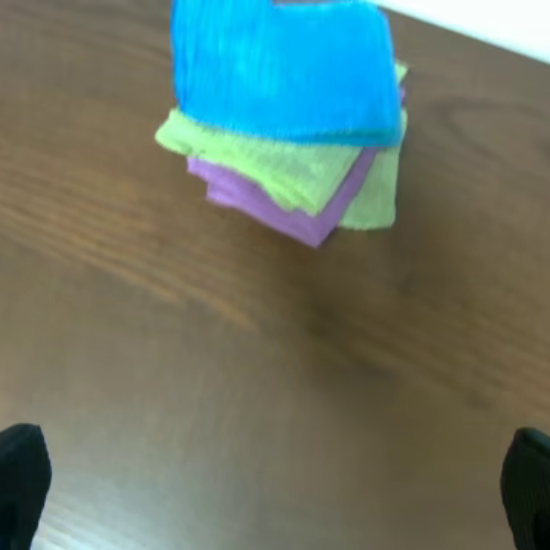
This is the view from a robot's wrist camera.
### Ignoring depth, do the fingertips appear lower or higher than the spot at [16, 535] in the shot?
higher

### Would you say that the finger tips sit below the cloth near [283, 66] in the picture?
yes

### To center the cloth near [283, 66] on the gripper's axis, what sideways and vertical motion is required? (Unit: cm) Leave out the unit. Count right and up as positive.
[0.8, 5.1]

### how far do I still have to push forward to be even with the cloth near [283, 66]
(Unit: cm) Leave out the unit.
30.3

